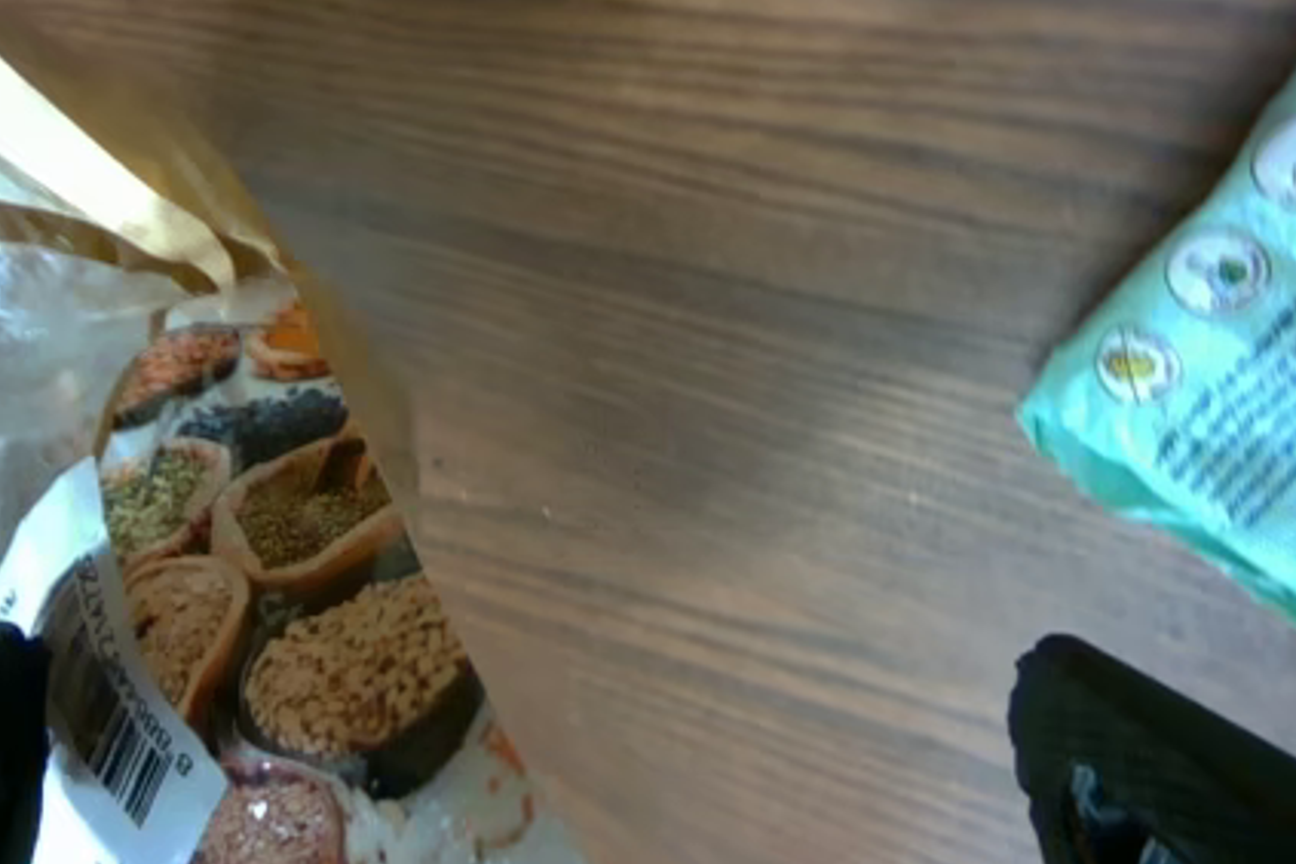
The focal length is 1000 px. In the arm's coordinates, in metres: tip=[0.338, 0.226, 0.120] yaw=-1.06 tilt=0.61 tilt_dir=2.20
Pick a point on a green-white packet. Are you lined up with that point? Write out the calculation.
Green-white packet: pixel (1288, 399)
Going straight down, the gripper lands at: (943, 237)
Gap right in the image ≈ 0.057 m
Gap up in the image ≈ -0.003 m
Image right, in the arm's axes = (cos(yaw), sin(yaw)) = (cos(-1.06), sin(-1.06)) = (0.489, -0.872)
Image up, in the arm's axes = (-sin(yaw), cos(yaw)) = (0.872, 0.489)
Move = gap right · image right + gap up · image up = 0.057 · (0.489, -0.872) + (-0.003) · (0.872, 0.489) = (0.025, -0.051) m
New position = tip + move = (0.338, 0.226) + (0.025, -0.051) = (0.363, 0.175) m
Length of the move = √(0.025² + (-0.051)²) = 0.057 m
Lined up (within 0.02 m)? 0.057 ≥ 0.02, so no
